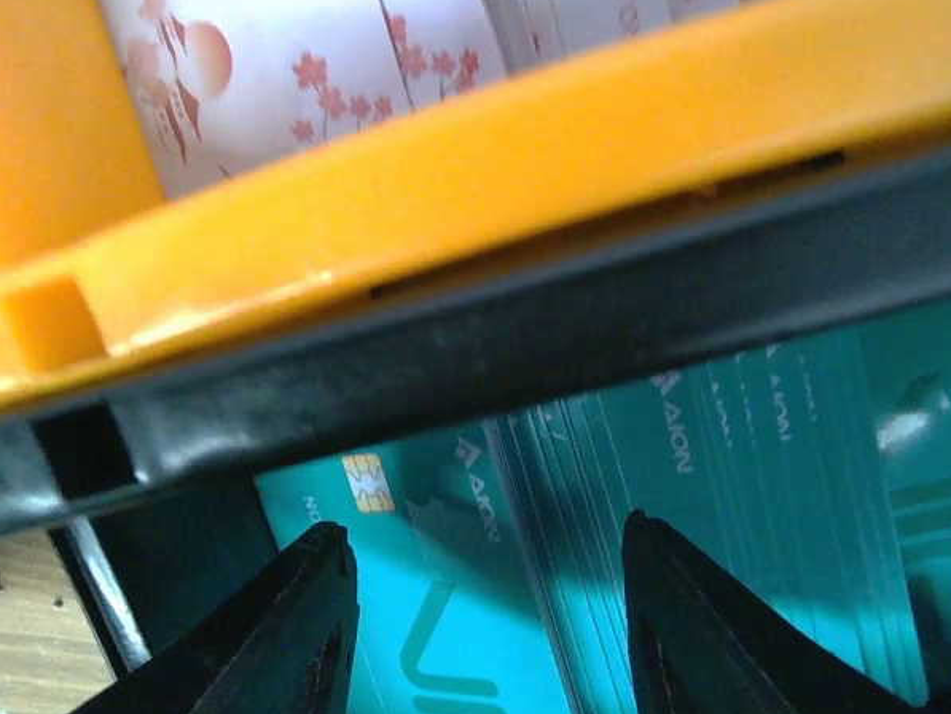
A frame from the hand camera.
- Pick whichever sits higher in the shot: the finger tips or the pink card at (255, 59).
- The pink card at (255, 59).
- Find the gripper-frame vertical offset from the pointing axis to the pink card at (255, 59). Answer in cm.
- Up by 6.8 cm.
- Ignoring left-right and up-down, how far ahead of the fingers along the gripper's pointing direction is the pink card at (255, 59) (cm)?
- 4.1 cm.
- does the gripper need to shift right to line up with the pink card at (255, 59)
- No.
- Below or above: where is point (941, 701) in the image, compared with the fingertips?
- Below.
